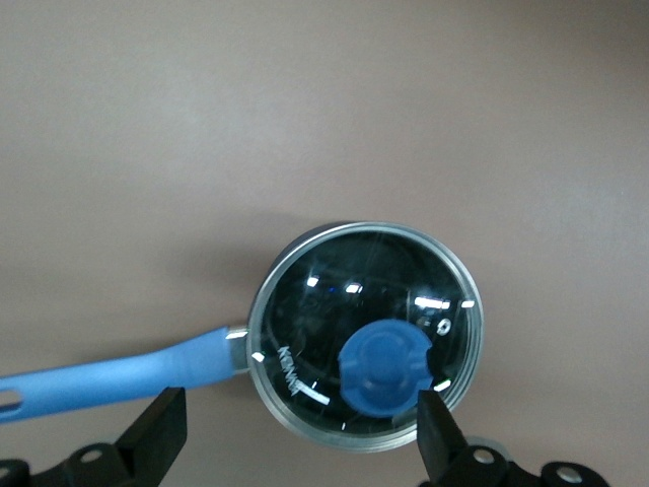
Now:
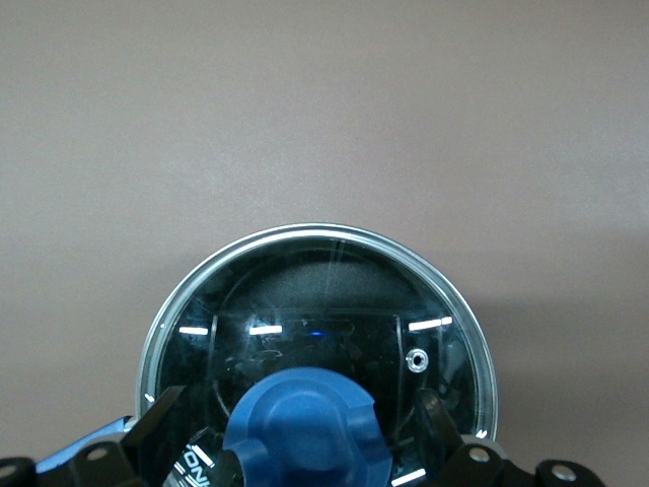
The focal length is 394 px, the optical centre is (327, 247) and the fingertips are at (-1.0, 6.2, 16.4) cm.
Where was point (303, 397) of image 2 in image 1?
[385, 337]
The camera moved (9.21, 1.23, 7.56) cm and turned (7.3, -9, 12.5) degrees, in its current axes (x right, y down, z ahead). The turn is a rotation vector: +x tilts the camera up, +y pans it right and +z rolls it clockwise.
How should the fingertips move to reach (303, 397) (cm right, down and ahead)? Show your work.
Match in image 1: (385, 337)
Lens distortion: small
With the camera's turn undone = (385, 337) rotated by (-7.3, 9, -12.5) degrees = (479, 373)
Parallax in x = 479 - 303 = 176 px
Pixels from centre = 479 - 327 = 152 px
Depth = (focal length · move right - pixels from centre · move ahead) / parallax = (394 · 9.21 - 152 · 7.56) / 176 = (3628.74 - 1149.12) / 176 = 2479.62 / 176 = 14.1 cm
Right of the camera = (x - centre x) · depth / focal length = (303 - 327) · 14.1 / 394 = -0.9 cm
Down from the camera = (y - centre y) · depth / focal length = (397 - 247) · 14.1 / 394 = 5.4 cm
From the fingertips = (right, down, depth) - fingertips = (-0.9, 5.4, 14.1) - (-1.0, 6.2, 16.4) = (0.1, -0.8, -2.3) cm
Between the fingers? maybe
